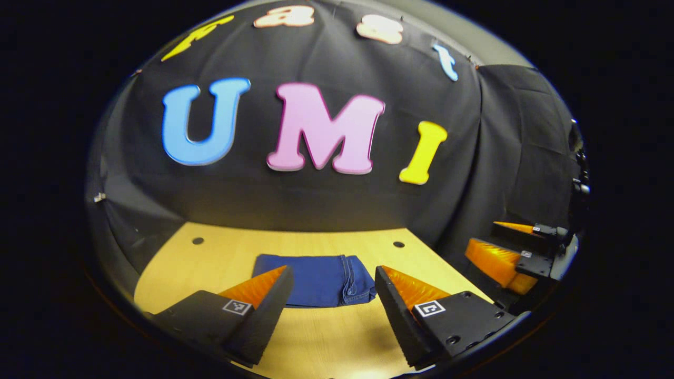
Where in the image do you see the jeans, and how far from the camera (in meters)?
[316,279], 0.414 meters

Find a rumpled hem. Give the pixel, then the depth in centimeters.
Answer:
(352, 281), 41.1 centimeters

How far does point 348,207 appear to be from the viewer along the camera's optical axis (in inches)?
23.55

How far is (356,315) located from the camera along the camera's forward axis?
1.045ft

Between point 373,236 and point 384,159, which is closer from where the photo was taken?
point 384,159

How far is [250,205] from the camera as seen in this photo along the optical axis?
0.518 m

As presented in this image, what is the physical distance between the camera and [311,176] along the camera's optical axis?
513 mm

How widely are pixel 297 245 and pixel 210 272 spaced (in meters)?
0.334

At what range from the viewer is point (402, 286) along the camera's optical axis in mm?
96

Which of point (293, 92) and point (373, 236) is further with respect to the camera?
point (373, 236)

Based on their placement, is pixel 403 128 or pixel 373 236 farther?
pixel 373 236

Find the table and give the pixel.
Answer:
(326,337)

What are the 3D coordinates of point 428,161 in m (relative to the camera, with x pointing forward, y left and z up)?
(0.578, -0.358, 0.137)

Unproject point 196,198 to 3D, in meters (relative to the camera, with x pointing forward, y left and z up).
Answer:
(0.462, 0.514, -0.025)

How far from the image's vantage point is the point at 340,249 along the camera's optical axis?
58.8cm

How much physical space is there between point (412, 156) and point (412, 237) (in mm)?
427

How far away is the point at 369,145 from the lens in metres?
0.498

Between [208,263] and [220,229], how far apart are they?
0.703 ft

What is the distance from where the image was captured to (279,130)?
0.425 m

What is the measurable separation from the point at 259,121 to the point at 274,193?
255mm
